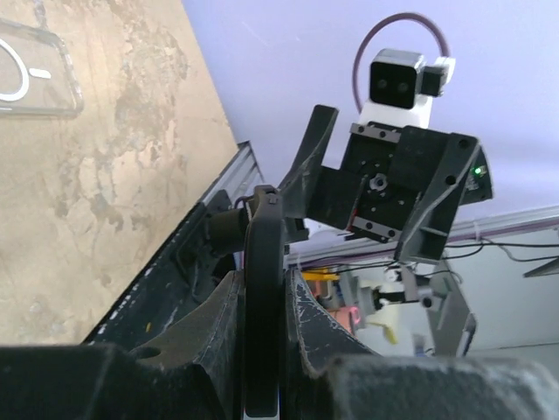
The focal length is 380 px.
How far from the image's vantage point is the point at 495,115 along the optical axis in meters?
0.668

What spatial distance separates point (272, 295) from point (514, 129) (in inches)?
28.60

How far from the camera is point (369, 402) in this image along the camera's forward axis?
3.0 cm

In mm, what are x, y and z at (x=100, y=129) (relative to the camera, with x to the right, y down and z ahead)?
(-191, -85, 404)

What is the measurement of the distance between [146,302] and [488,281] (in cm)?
296.3

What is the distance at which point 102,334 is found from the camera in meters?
0.349

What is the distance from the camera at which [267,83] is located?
72.4 cm

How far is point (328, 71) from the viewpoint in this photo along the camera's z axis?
0.688m

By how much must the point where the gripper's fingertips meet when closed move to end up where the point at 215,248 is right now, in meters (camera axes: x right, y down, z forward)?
(-0.087, 0.028, 0.395)

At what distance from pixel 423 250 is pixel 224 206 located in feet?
1.322

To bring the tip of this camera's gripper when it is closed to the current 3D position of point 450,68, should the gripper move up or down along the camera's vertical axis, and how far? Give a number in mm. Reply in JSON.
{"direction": "up", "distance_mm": 145}

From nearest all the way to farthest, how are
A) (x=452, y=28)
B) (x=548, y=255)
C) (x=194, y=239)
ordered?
(x=194, y=239), (x=452, y=28), (x=548, y=255)

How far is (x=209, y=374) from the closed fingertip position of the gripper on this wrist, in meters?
0.094

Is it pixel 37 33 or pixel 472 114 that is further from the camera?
pixel 472 114

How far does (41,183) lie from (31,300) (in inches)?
3.89

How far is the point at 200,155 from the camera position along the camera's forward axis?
1.989 feet

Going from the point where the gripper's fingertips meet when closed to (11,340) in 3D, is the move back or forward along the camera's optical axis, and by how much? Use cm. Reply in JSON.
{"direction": "forward", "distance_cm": 12.6}

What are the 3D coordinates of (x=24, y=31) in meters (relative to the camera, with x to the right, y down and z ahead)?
(-0.228, -0.159, 0.338)

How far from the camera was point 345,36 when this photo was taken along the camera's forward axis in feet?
2.144

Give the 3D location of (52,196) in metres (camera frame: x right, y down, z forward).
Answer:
(-0.199, -0.012, 0.331)

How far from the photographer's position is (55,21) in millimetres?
375

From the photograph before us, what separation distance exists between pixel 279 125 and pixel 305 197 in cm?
47.4

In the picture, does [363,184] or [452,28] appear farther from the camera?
[452,28]

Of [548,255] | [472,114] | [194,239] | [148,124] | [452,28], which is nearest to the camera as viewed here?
[148,124]

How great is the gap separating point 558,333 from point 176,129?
3594mm

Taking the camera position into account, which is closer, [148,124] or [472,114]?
[148,124]

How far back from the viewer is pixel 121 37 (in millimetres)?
472
